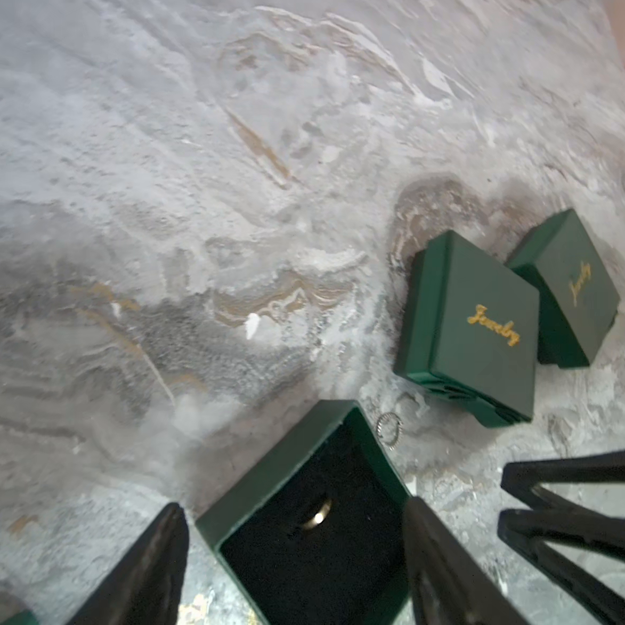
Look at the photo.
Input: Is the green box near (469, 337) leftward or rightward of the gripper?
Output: Right.
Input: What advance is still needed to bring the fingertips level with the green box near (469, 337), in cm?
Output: 10.9 centimeters.
